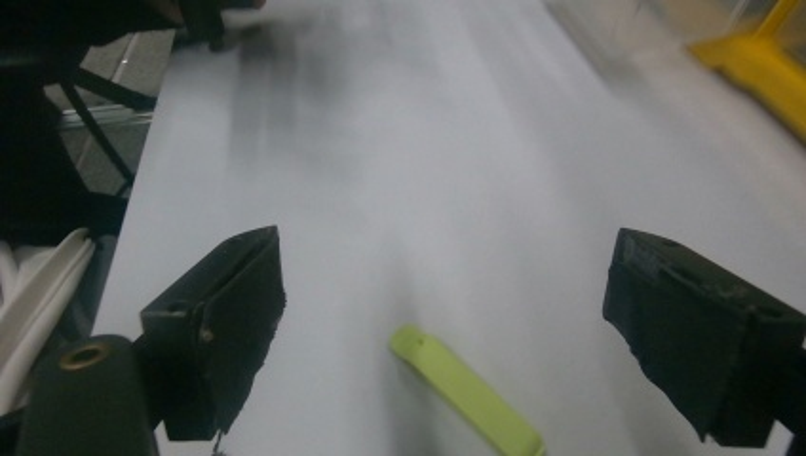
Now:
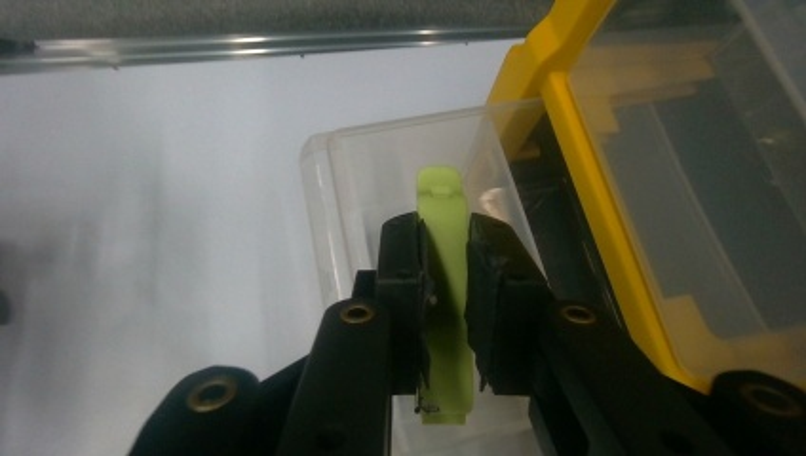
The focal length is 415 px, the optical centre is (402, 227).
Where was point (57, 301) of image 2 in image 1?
[317, 48]
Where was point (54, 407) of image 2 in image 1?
[327, 95]
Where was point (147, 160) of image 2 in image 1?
out of view
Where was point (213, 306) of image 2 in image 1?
[436, 44]
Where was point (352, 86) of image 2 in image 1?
out of view
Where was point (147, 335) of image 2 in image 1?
[388, 60]
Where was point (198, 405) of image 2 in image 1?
on the gripper
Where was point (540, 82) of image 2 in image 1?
out of view
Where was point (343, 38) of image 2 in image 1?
out of view
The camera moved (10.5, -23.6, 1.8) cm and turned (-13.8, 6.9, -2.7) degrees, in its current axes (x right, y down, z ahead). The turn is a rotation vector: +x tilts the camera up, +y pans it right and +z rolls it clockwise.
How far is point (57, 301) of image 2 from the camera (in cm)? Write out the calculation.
Match in image 1: (317, 48)
Lens distortion: small
Without the rotation = (317, 48) rotated by (13.8, -6.9, 2.7) degrees = (258, -103)
Shift in y = -103 - 301 = -404 px
Pixels from centre = -103 - 227 = -330 px
Depth = (focal length * move down - pixels from centre * move ahead) / shift = (415 * (-23.6) - (-330) * 1.8) / (-404) = (-9794 - (-594)) / (-404) = -9200 / (-404) = 22.8 cm
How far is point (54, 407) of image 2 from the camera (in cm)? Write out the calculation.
Match in image 1: (327, 95)
Lens distortion: small
Without the rotation = (327, 95) rotated by (13.8, -6.9, 2.7) degrees = (271, -39)
Shift in y = -39 - 407 = -446 px
Pixels from centre = -39 - 227 = -266 px
Depth = (focal length * move down - pixels from centre * move ahead) / shift = (415 * (-23.6) - (-266) * 1.8) / (-446) = (-9794 - (-478.8)) / (-446) = -9315.2 / (-446) = 20.9 cm
